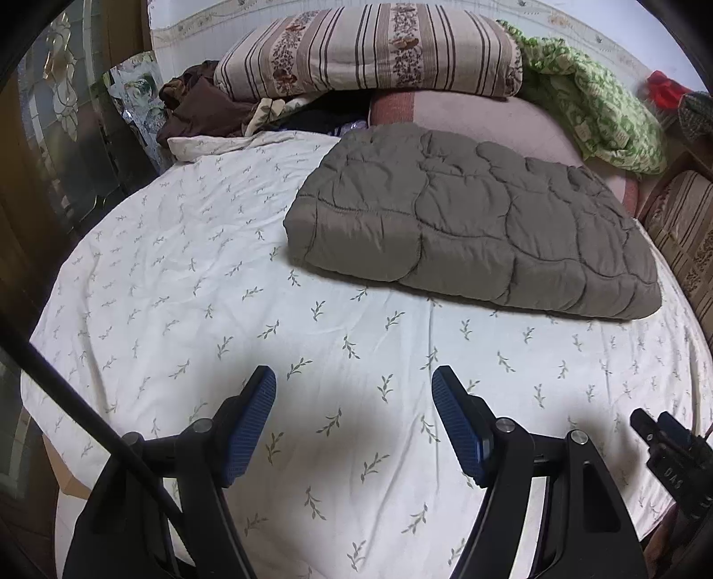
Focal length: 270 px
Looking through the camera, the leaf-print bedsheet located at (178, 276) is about 30.0 centimeters away.
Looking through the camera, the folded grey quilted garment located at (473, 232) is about 23.2 centimeters away.
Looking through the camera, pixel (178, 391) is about 20.2 centimeters away.
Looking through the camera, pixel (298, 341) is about 24.8 centimeters away.
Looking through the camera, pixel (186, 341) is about 23.6 centimeters away.
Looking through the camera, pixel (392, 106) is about 51.8 centimeters away.
